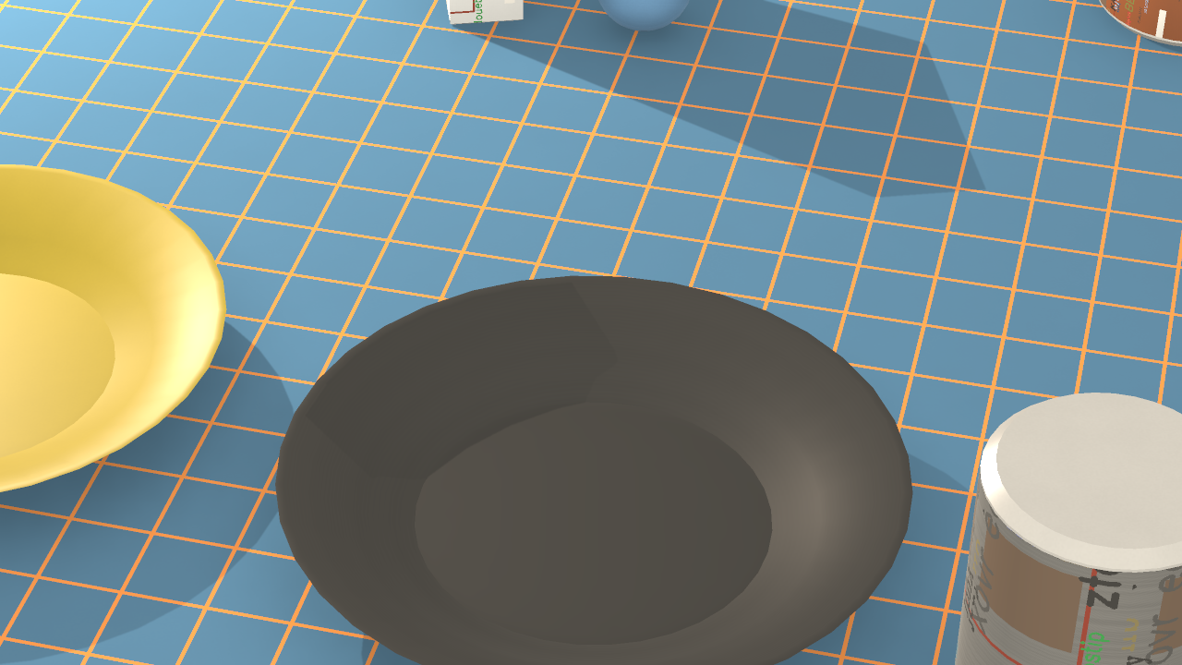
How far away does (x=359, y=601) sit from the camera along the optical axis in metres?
0.893

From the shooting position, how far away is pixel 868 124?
113.3 centimetres

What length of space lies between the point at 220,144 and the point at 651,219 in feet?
0.566

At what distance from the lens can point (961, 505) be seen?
0.961 metres

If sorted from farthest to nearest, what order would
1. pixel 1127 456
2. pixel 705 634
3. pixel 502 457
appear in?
1. pixel 502 457
2. pixel 705 634
3. pixel 1127 456

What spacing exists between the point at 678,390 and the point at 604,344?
0.031 m

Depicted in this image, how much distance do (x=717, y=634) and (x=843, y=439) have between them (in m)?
0.094

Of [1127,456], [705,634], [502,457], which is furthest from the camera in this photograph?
[502,457]

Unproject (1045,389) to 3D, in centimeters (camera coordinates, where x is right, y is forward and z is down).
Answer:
(15.9, 100.8, 2.0)

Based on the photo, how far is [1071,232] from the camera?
3.543ft

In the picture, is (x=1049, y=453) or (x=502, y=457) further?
(x=502, y=457)

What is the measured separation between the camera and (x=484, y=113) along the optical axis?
113.6cm

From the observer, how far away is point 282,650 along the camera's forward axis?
905 mm

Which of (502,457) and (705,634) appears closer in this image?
(705,634)

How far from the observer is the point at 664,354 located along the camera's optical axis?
39.42 inches

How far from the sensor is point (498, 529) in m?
0.943

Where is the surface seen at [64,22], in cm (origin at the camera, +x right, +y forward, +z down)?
(-21.6, 118.4, -12.7)

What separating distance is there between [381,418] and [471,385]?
1.47 inches

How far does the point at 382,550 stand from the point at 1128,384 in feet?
0.896

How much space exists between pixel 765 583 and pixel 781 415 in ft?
0.252

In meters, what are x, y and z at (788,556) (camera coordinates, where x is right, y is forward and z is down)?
(0.064, 0.931, 0.072)

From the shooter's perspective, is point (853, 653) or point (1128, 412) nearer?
point (1128, 412)

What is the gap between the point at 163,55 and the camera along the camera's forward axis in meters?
1.166
